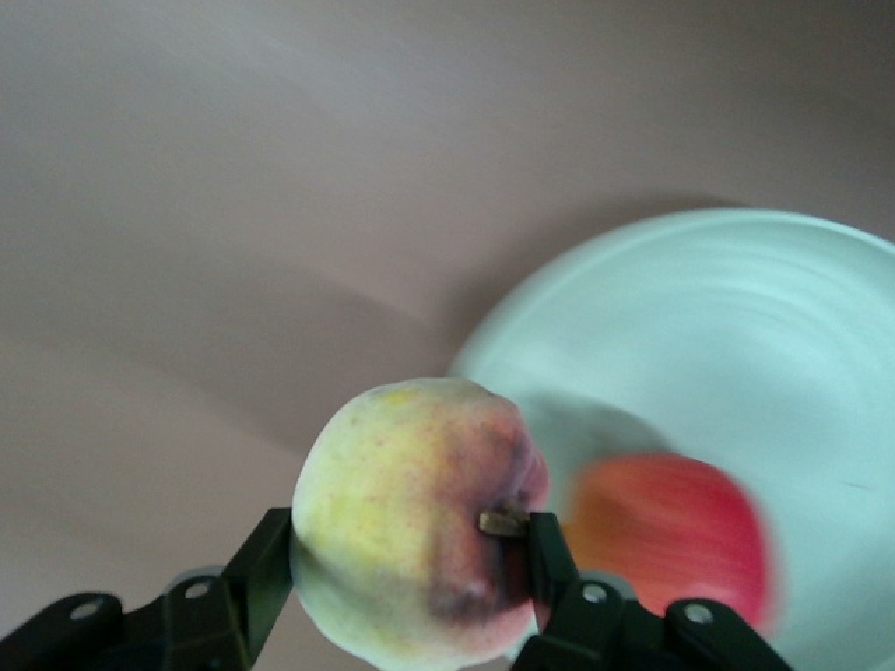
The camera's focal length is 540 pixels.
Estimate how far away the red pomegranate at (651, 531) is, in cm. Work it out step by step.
Actual span ≈ 8.0 cm
Opposite edges: (566, 516), (769, 552)
Apparent span = sqrt((769 - 566)^2 + (552 - 516)^2) = 206 px
Distance = focal length * actual span / apparent span = 540 * 8.0 / 206 = 21.0 cm
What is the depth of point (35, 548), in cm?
28.5
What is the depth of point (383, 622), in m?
0.122
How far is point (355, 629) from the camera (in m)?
0.126
